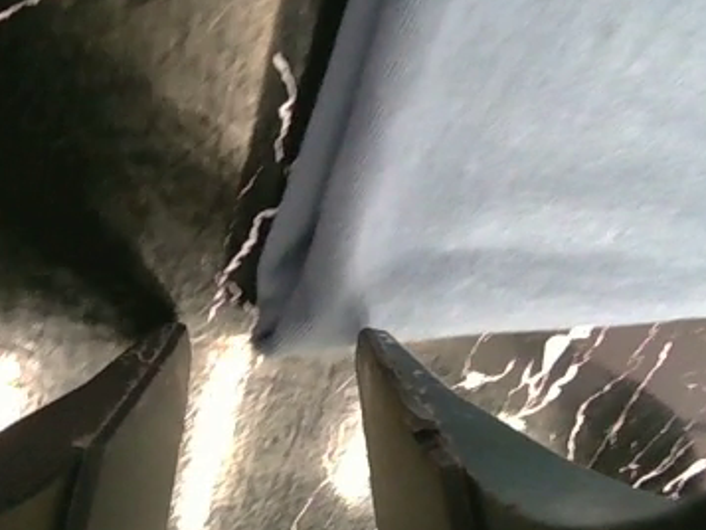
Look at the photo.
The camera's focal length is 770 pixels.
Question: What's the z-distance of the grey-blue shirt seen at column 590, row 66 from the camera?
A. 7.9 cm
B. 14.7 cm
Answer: B

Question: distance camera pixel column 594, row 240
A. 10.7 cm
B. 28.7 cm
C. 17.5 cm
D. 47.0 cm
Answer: C

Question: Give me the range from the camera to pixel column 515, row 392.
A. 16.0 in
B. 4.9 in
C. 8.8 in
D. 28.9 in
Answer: C

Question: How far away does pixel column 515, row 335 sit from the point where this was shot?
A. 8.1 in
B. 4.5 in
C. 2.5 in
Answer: A

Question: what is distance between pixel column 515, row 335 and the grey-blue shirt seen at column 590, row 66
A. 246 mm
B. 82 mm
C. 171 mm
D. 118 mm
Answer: B

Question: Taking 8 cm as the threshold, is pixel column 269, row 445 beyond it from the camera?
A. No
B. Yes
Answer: B

